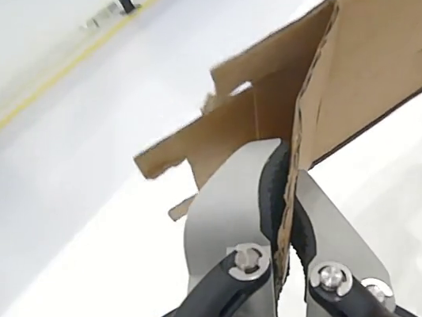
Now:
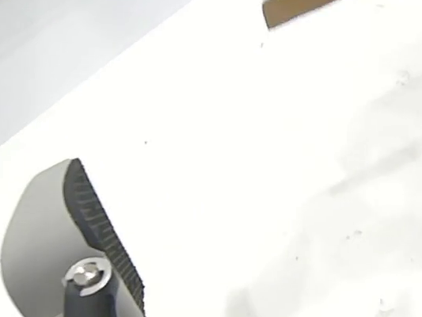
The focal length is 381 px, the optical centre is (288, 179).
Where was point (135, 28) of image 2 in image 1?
[201, 84]
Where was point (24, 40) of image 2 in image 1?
[107, 109]
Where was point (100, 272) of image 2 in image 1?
moved
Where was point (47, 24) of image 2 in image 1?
[125, 92]
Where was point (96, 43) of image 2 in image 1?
[168, 102]
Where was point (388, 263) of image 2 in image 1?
out of view
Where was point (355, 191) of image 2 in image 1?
out of view
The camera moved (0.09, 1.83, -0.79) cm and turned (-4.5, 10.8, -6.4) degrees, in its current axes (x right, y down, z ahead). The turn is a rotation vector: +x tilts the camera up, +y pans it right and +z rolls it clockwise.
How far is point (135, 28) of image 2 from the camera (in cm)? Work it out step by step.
Match in image 1: (201, 84)
Lens distortion: small
Corrected for the turn = (201, 84) rotated by (4.5, -10.8, 6.4) degrees = (132, 30)
Shift in x = 132 - 135 = -3 px, too small to triangulate
Depth by eye ~ 176.0 cm
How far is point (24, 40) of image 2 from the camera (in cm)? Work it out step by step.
Match in image 1: (107, 109)
Lens distortion: too large to triangulate
Depth by eye ~ 177.3 cm
